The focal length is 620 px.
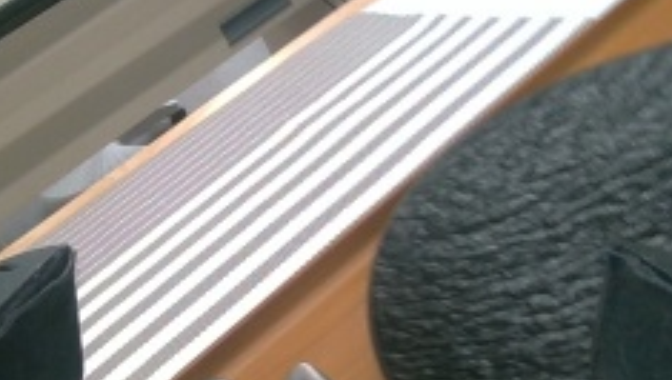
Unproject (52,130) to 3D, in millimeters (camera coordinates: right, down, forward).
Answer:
(-647, -138, 1371)

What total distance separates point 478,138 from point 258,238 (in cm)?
11.8

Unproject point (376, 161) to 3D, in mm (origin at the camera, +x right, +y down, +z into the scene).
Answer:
(20, -14, 329)

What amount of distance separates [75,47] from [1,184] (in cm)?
35.0

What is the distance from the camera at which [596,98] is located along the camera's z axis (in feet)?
0.843

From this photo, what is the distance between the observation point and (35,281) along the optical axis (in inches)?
3.12

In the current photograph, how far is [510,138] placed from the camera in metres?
0.257

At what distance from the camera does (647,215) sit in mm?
212

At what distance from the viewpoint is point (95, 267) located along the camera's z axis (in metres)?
0.356

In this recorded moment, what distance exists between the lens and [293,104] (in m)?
0.428

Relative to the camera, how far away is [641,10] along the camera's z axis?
1.105 feet

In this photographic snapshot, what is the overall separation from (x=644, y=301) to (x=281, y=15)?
163.7 centimetres

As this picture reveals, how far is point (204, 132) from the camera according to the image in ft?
1.476

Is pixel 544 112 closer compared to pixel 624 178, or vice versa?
pixel 624 178

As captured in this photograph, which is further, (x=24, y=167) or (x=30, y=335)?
(x=24, y=167)

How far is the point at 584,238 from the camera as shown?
0.693 feet

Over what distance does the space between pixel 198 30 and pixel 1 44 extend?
45.6 cm

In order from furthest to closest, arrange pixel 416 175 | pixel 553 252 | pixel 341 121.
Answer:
1. pixel 341 121
2. pixel 416 175
3. pixel 553 252

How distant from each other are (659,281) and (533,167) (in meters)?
0.162

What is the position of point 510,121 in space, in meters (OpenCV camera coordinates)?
(0.070, -0.027, 0.263)

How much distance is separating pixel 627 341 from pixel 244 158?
320mm

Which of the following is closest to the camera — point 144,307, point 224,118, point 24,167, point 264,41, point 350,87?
point 144,307

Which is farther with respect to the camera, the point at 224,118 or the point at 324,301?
the point at 224,118
